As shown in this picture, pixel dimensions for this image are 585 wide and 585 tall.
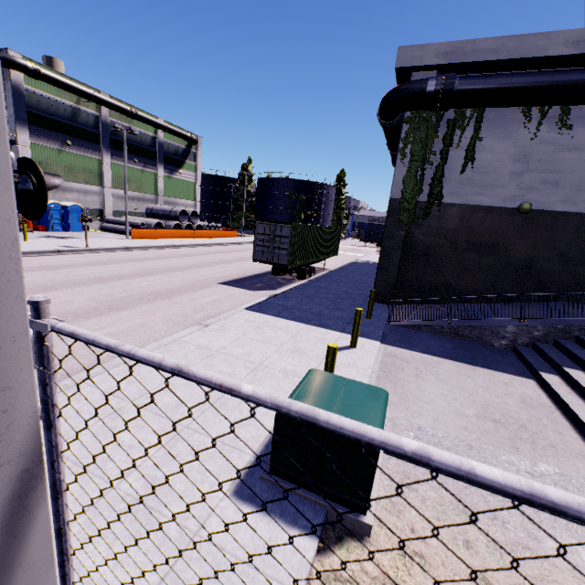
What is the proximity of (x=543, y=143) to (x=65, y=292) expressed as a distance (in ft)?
64.5

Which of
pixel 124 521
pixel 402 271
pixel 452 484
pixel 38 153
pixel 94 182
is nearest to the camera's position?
pixel 124 521

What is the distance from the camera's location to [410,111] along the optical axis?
12062mm

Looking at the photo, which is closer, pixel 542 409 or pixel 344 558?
pixel 344 558

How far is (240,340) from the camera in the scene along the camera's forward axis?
8.31 meters

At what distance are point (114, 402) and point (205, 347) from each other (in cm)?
266

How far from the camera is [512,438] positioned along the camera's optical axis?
545 cm

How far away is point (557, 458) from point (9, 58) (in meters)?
40.4

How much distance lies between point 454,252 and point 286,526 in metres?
13.0

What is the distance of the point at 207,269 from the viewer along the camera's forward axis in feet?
63.9

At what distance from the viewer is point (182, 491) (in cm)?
368

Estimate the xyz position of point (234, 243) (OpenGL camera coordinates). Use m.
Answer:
(-7.47, 6.29, -37.62)

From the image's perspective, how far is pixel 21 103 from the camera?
2617 centimetres

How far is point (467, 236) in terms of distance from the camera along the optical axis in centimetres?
1286

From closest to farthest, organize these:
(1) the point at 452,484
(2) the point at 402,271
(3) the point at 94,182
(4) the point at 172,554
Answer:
1. (4) the point at 172,554
2. (1) the point at 452,484
3. (2) the point at 402,271
4. (3) the point at 94,182

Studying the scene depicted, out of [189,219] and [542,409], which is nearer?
[542,409]

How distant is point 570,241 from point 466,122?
632 centimetres

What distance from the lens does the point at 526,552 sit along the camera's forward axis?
11.6 ft

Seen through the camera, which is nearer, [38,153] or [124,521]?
[124,521]

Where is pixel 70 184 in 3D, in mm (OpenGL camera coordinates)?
(-23658, 11561, -31219)

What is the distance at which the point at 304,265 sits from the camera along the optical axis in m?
20.2

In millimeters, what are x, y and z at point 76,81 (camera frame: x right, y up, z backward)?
(-22126, 21564, -29938)

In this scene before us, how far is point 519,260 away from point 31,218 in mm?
15486
